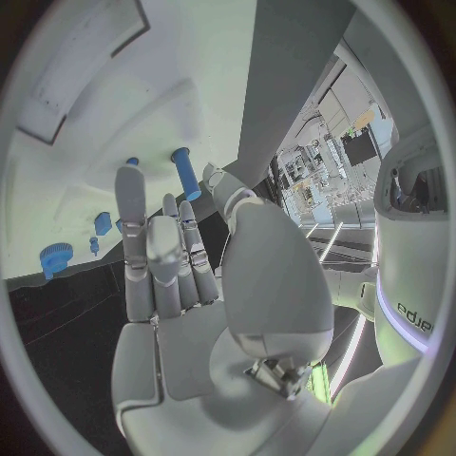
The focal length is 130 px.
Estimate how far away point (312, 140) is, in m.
2.207
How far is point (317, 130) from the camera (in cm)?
203.3
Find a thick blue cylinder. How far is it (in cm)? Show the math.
Location: (180, 159)
Endpoints: (178, 150), (195, 198)
Size in pixels = sqrt((195 - 178)**2 + (198 - 150)**2) = 51 px
Actual size ~ 4.6 cm
Distance from the camera = focal length * actual size / size in pixels = 130 * 4.6 / 51 = 11.7 cm
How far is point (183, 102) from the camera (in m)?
0.081
